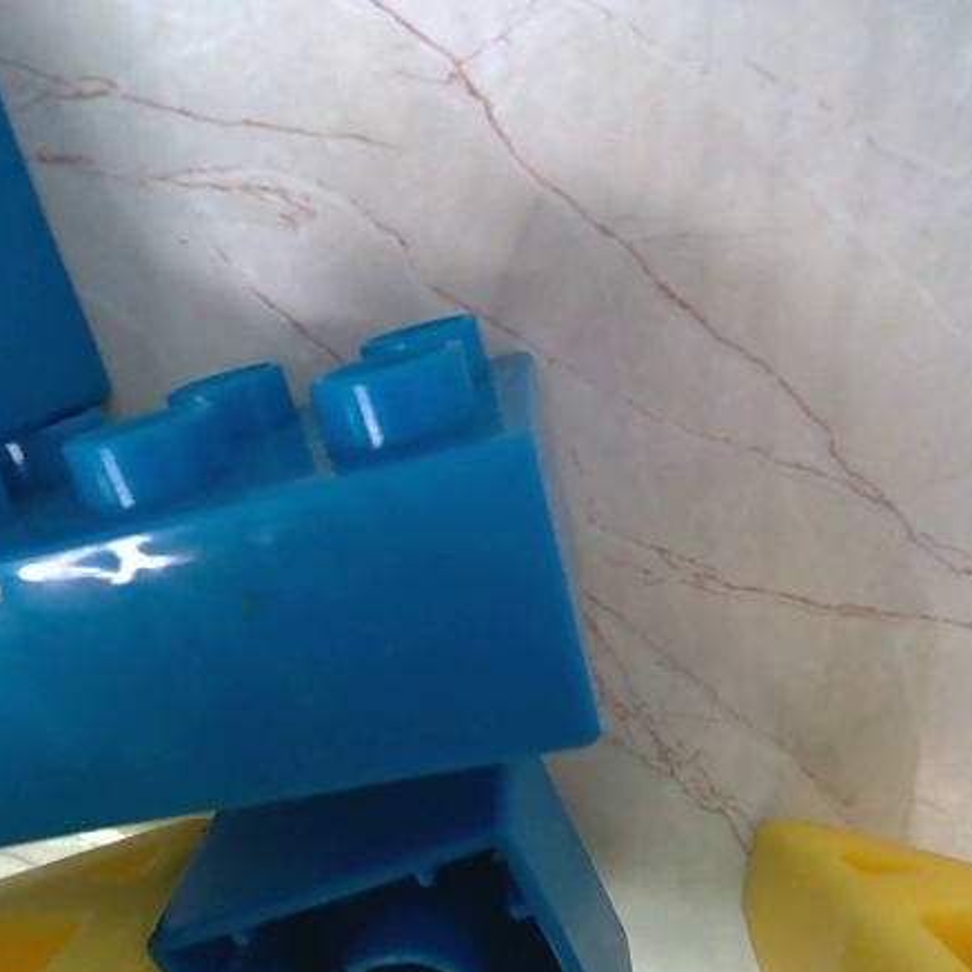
Please find the distance between the small blue studded plastic brick at pixel (x=405, y=957) and the gripper's fingertips. Round it. Write numbers in words.
Three centimetres.
